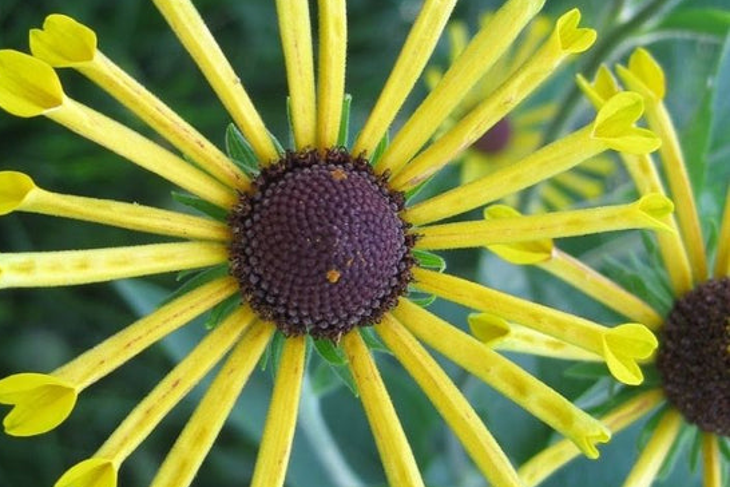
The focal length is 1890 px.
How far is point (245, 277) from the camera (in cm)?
15.6
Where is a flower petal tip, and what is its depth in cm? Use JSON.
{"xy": [34, 402], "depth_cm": 14.3}
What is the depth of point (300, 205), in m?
0.155
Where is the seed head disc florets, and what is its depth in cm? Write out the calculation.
Pixel: (321, 244)
Endpoints: (301, 151), (337, 340)
Size in the image = sqrt((337 - 301)**2 + (340 - 151)**2) = 192 px
Physical size ~ 1.6 cm
Depth = focal length * physical size / size in the image = 1890 * 1.6 / 192 = 15.8 cm
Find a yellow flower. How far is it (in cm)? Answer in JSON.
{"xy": [305, 242], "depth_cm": 15.5}
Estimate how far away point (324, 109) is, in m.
0.158
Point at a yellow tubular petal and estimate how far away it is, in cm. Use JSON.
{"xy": [407, 484], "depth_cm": 14.9}
